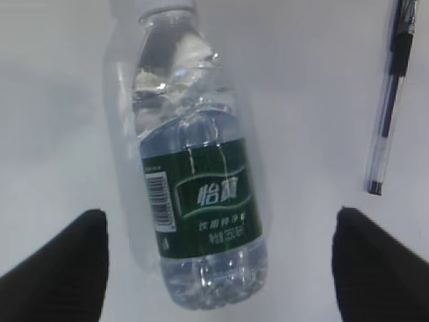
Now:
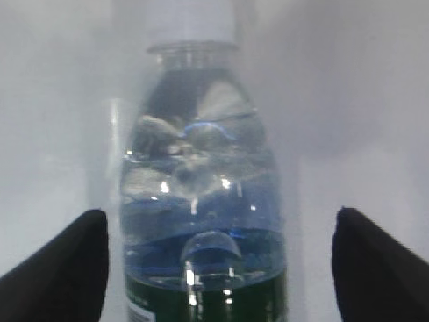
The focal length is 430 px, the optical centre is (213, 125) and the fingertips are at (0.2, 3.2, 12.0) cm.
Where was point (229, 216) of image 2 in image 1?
[202, 105]
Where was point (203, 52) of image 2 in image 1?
[174, 15]
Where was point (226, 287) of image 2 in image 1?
[207, 145]
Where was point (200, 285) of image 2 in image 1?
[190, 146]
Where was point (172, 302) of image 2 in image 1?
[174, 159]
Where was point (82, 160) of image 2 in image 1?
[102, 107]
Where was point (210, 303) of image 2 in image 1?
[197, 155]
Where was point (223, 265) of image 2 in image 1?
[203, 132]
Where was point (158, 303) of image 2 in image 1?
[166, 163]
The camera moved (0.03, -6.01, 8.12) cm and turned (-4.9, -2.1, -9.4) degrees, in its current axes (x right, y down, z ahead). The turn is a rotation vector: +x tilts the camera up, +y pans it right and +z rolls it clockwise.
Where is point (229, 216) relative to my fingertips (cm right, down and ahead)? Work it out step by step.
Match in image 1: (202, 105)
Lens distortion: small
With the camera's turn undone = (202, 105) rotated by (4.9, 2.1, 9.4) degrees = (224, 68)
Parallax in y = 68 - 216 = -148 px
Pixels from centre = 68 - 125 = -57 px
Depth = (focal length * move down - pixels from centre * move ahead) / parallax = (430 * (-6.01) - (-57) * 8.12) / (-148) = (-2584.3 - (-462.84)) / (-148) = -2121.46 / (-148) = 14.3 cm
Right of the camera = (x - centre x) * depth / focal length = (229 - 213) * 14.3 / 430 = 0.5 cm
Down from the camera = (y - centre y) * depth / focal length = (216 - 125) * 14.3 / 430 = 3.0 cm
From the fingertips = (right, down, depth) - fingertips = (0.5, 3.0, 14.3) - (0.2, 3.2, 12.0) = (0.3, -0.2, 2.3) cm
Would closing now pinch that exact spot? no
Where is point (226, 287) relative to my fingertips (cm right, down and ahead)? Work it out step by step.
Match in image 1: (207, 145)
Lens distortion: small
With the camera's turn undone = (207, 145) rotated by (4.9, 2.1, 9.4) degrees = (223, 108)
Parallax in y = 108 - 287 = -179 px
Pixels from centre = 108 - 125 = -17 px
Depth = (focal length * move down - pixels from centre * move ahead) / parallax = (430 * (-6.01) - (-17) * 8.12) / (-179) = (-2584.3 - (-138.04)) / (-179) = -2446.26 / (-179) = 13.7 cm
Right of the camera = (x - centre x) * depth / focal length = (226 - 213) * 13.7 / 430 = 0.4 cm
Down from the camera = (y - centre y) * depth / focal length = (287 - 125) * 13.7 / 430 = 5.2 cm
From the fingertips = (right, down, depth) - fingertips = (0.4, 5.2, 13.7) - (0.2, 3.2, 12.0) = (0.2, 2.0, 1.7) cm
Would closing now pinch that exact spot? no
